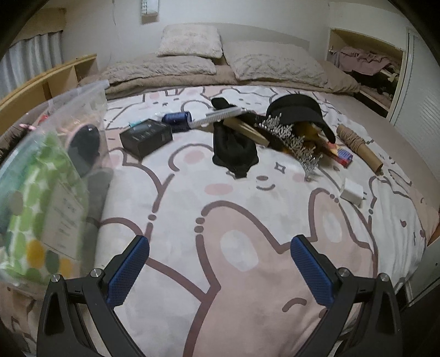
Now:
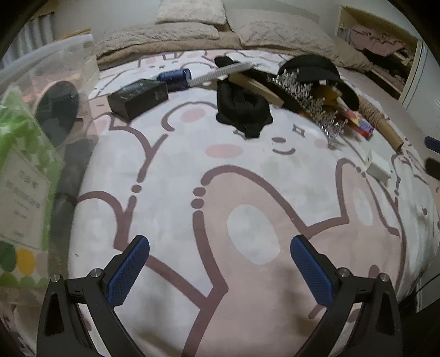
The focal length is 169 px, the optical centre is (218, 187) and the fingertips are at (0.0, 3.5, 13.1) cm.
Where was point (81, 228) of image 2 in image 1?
[106, 246]
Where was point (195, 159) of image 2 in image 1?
[196, 195]
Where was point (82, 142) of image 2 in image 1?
[100, 174]
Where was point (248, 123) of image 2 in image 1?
[237, 165]
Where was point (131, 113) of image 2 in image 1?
[142, 152]
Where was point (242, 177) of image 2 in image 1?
[232, 209]
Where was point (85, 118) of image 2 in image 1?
[101, 152]
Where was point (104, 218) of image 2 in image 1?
[127, 238]
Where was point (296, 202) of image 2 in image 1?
[273, 227]
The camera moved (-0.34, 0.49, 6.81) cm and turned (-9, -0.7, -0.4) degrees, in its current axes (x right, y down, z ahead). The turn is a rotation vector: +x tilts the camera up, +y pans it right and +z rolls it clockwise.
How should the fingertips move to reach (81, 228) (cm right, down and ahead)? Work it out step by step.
In image 1: (106, 246)
Lens distortion: too large to triangulate
Estimated depth: about 14.8 cm
Right of the camera: about -16.3 cm
Down from the camera: about 4.9 cm
Offset = (right, down, depth) - fingertips = (-16.3, 4.9, 14.8) - (0.0, 3.5, 13.1) = (-16.3, 1.4, 1.7) cm
Between the fingers? no
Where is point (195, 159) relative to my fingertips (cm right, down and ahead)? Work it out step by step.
In image 1: (196, 195)
Lens distortion: small
Without the rotation = (196, 195) rotated by (9, 0.7, 0.4) degrees = (198, 168)
Disparity in y = 168 - 159 = 9 px, too small to triangulate
Estimated depth: about 20.6 cm
Right of the camera = (x - centre x) * depth / focal length = (195 - 218) * 20.6 / 169 = -2.8 cm
Down from the camera = (y - centre y) * depth / focal length = (159 - 187) * 20.6 / 169 = -3.4 cm
Offset = (right, down, depth) - fingertips = (-2.8, -3.4, 20.6) - (0.0, 3.5, 13.1) = (-2.8, -6.9, 7.5) cm
Between the fingers? no
